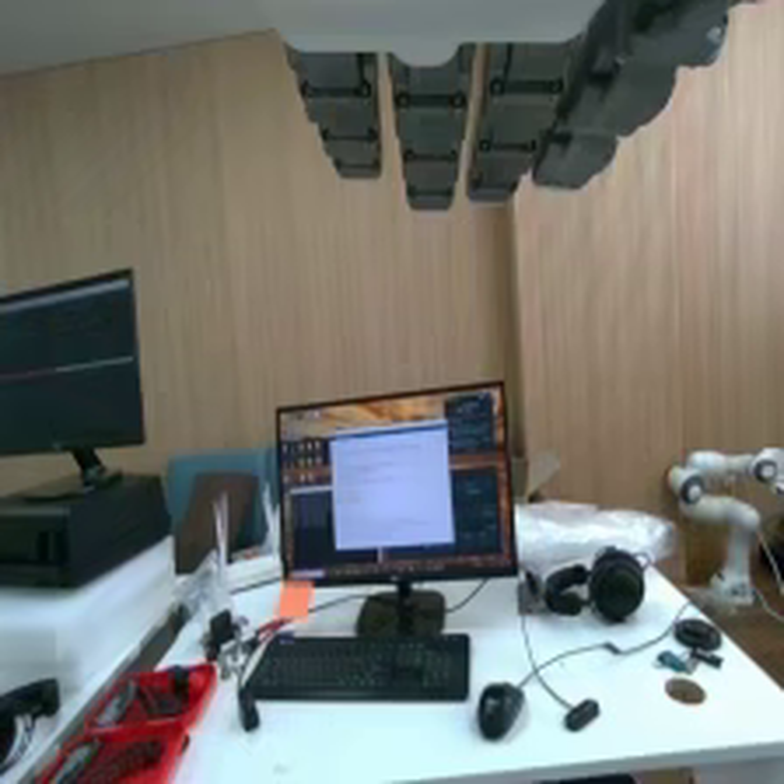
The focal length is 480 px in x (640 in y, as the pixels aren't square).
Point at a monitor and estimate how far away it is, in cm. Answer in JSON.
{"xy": [400, 491], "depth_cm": 107.2}
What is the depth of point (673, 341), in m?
2.519
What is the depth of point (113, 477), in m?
1.248
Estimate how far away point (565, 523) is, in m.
1.120
